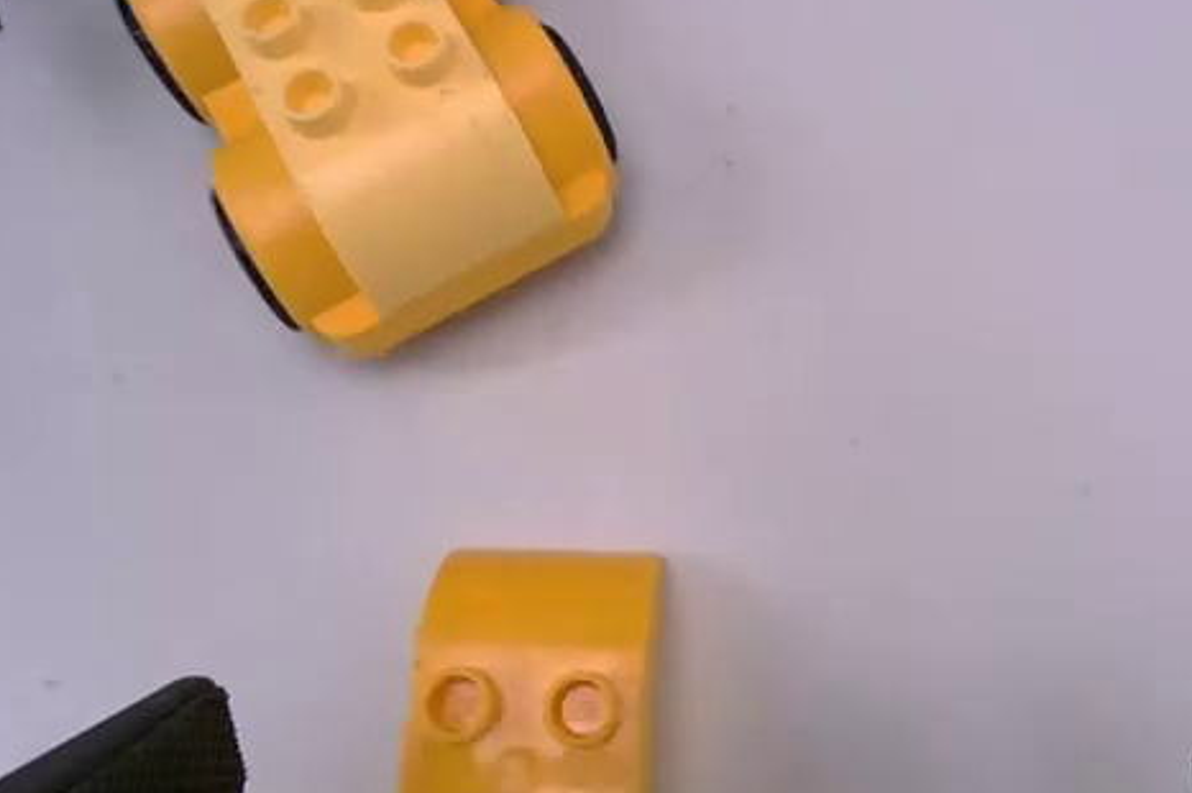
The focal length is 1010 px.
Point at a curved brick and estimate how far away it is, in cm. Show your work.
Pixel: (530, 766)
Endpoints: (402, 754), (652, 767)
Apparent span = sqrt((652 - 402)**2 + (767 - 754)**2) = 250 px
Physical span ~ 3.2 cm
Depth = focal length * physical span / apparent span = 1010 * 3.2 / 250 = 12.9 cm
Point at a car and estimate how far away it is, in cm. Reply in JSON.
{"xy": [361, 85], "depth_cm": 14.5}
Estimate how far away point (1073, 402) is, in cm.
16.5
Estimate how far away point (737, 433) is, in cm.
16.5
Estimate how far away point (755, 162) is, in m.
0.184
